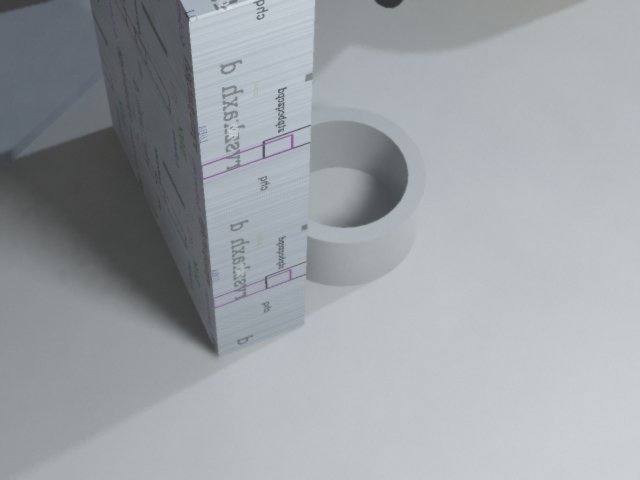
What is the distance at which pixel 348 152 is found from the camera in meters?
0.782

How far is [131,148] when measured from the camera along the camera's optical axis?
76.2 centimetres

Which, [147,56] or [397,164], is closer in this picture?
[147,56]

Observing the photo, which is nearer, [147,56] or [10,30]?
[147,56]

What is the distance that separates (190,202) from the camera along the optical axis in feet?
2.059

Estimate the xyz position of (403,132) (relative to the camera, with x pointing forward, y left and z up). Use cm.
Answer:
(75.2, -4.9, 6.3)

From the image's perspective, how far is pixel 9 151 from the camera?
0.784 m

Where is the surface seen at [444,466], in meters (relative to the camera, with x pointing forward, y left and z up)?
(0.691, -0.068, -0.123)

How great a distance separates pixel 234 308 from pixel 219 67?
0.199 meters

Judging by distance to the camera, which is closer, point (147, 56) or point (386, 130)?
point (147, 56)

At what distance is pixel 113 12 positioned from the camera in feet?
2.125

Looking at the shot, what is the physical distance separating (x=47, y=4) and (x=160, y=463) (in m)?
0.335

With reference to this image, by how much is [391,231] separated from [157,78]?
0.598 feet

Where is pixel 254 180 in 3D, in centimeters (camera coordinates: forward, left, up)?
(59.2, 3.0, 2.8)

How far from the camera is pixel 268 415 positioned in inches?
27.75

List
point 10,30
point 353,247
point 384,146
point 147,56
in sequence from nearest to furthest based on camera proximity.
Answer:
point 147,56
point 353,247
point 384,146
point 10,30

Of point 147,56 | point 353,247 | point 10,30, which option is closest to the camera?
point 147,56

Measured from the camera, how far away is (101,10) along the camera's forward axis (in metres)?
0.684

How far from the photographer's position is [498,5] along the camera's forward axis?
34.34 inches

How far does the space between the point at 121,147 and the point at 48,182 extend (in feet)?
0.166

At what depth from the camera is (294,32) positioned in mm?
517

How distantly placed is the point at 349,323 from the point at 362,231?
0.058 meters

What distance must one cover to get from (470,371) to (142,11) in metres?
0.286
